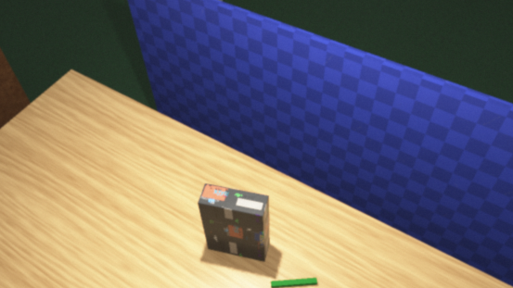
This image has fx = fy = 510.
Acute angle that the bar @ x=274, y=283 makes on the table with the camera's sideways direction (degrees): 5
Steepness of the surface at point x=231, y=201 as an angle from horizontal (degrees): 0
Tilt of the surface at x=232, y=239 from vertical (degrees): 0
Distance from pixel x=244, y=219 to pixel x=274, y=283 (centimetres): 17.1
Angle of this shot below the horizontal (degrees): 50
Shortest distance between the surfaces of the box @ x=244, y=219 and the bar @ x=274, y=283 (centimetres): 4.8
